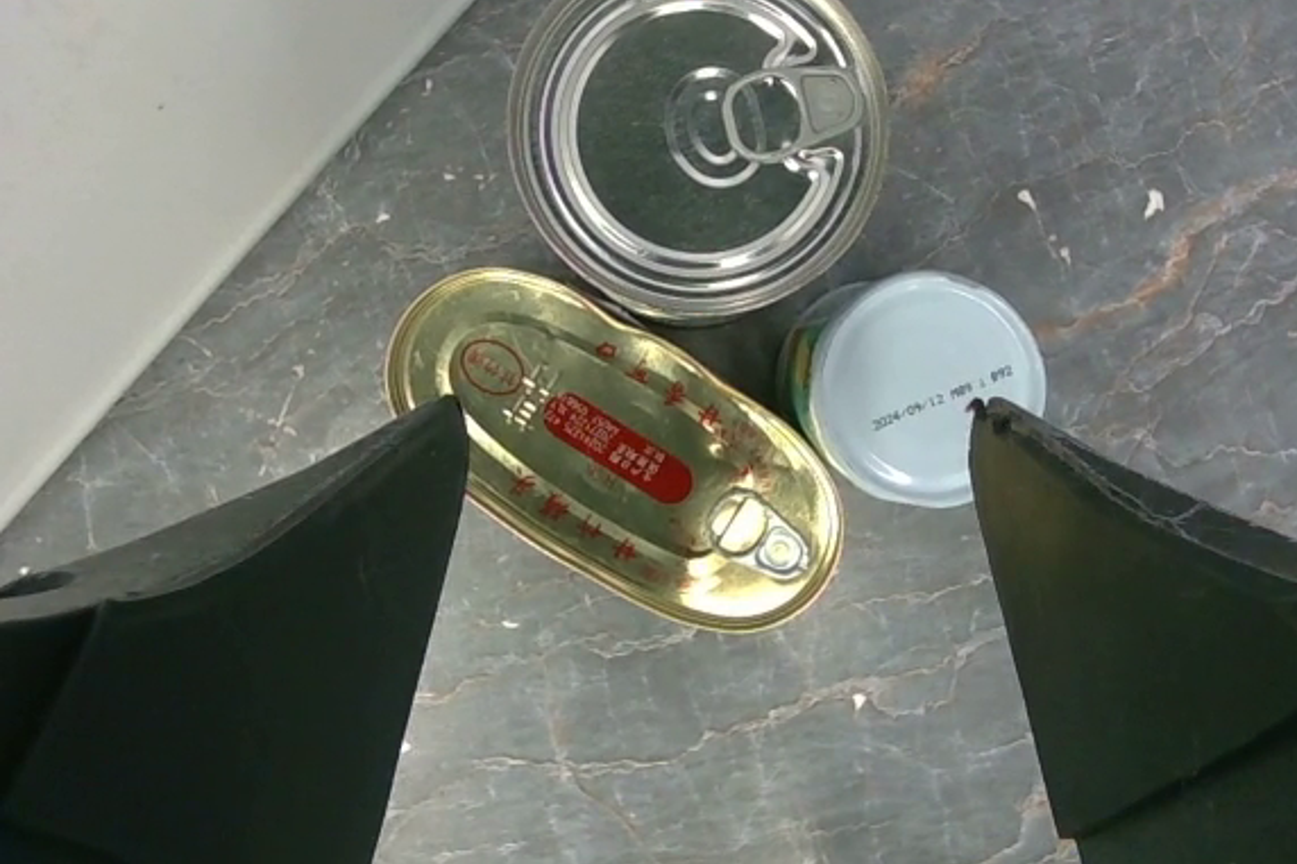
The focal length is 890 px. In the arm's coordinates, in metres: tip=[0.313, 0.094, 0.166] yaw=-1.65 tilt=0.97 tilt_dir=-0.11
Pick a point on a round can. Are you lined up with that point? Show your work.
Round can: at (889, 361)
Going straight down, the gripper lands at: (700, 418)
Offset right in the image ≈ 0.050 m
Offset up in the image ≈ 0.015 m
Image right, in the arm's axes = (cos(yaw), sin(yaw)) = (cos(-1.65), sin(-1.65)) = (-0.079, -0.997)
Image up, in the arm's axes = (-sin(yaw), cos(yaw)) = (0.997, -0.079)
Move = offset right × image right + offset up × image up = 0.050 × (-0.079, -0.997) + 0.015 × (0.997, -0.079) = (0.011, -0.051) m
New position = tip + move = (0.313, 0.094) + (0.011, -0.051) = (0.324, 0.043) m
Distance to move = √(0.011² + (-0.051)²) = 0.052 m
Lined up (within 0.02 m)? 0.052 ≥ 0.02, so no
